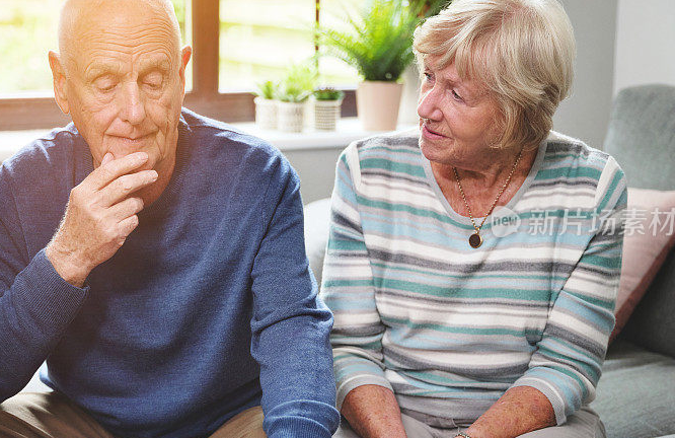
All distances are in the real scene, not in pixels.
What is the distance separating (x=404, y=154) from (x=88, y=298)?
657 mm

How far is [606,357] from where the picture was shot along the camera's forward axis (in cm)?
233

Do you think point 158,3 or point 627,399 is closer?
point 158,3

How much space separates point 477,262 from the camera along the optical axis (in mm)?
1669

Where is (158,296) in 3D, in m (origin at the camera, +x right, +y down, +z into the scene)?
(-0.30, 0.13, 1.50)

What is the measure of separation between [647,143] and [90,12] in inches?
63.7

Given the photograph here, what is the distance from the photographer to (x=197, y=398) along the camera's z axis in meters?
1.51

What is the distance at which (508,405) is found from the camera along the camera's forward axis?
1599 mm

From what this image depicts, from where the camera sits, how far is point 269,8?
311 cm

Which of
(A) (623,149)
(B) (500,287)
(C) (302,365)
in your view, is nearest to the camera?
(C) (302,365)

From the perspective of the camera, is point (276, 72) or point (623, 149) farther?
point (276, 72)

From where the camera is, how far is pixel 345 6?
10.5 feet

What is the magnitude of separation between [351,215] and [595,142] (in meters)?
2.03

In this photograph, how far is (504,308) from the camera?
166cm

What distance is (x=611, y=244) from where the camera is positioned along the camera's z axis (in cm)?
168

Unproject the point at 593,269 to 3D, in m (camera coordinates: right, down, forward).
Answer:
(0.47, 0.09, 1.67)

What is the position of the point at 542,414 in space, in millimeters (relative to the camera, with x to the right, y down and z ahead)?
(362, 344, 1596)

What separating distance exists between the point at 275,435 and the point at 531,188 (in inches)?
28.3

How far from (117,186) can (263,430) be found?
45 centimetres

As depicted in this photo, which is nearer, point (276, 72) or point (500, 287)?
point (500, 287)

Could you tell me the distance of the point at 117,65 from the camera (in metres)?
1.37

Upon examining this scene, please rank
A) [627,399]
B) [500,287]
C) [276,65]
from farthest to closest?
[276,65] > [627,399] > [500,287]

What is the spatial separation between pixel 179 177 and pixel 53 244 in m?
0.27
